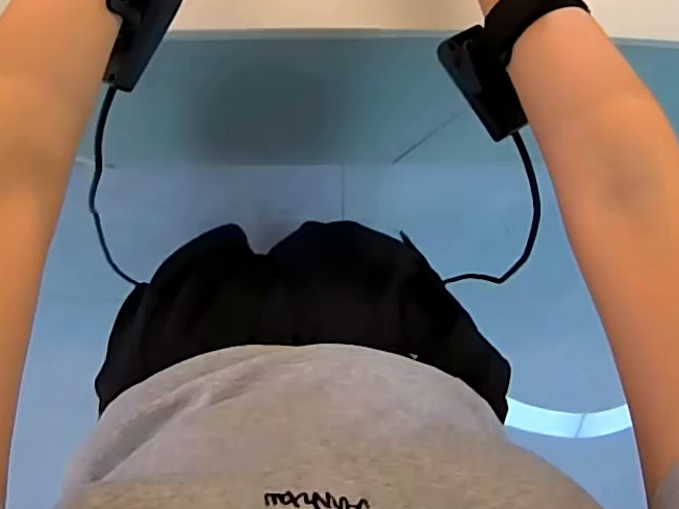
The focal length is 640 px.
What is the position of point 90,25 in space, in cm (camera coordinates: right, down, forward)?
(-11.2, -10.1, 26.0)

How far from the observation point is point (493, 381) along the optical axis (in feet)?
1.471

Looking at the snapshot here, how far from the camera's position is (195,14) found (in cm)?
43.2

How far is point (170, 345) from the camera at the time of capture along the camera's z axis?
0.409 metres

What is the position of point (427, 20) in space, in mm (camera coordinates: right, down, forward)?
(69, -174, 458)

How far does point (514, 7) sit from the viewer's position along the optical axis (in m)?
0.310

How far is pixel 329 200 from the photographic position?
1349mm

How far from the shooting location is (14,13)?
240 mm

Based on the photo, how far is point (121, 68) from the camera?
327 millimetres

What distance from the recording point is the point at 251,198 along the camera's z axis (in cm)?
133.5

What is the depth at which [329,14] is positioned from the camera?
0.444 metres

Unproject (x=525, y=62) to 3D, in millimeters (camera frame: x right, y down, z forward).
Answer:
(99, -97, 316)
